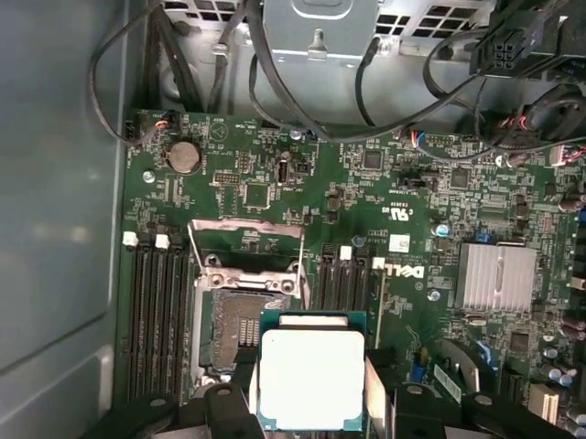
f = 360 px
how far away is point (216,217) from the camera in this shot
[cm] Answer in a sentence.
The scene depth at point (216,217) is 24.2 centimeters.

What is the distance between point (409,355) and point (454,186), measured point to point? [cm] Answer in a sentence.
From point (409,355) to point (454,186) it is 11.8 centimeters.

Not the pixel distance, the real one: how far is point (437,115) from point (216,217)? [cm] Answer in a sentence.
The segment joining point (437,115) and point (216,217) has a length of 16.7 centimeters.

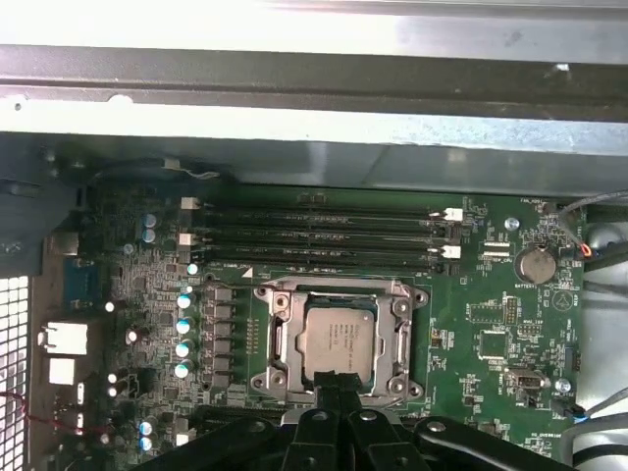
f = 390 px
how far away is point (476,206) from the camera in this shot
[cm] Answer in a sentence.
The scene depth at point (476,206) is 23.1 centimeters.

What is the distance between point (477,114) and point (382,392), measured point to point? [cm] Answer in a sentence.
From point (477,114) to point (382,392) it is 18.6 centimeters.

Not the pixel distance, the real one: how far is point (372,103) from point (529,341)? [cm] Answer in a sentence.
The segment joining point (372,103) and point (529,341) has a length of 20.9 centimeters.

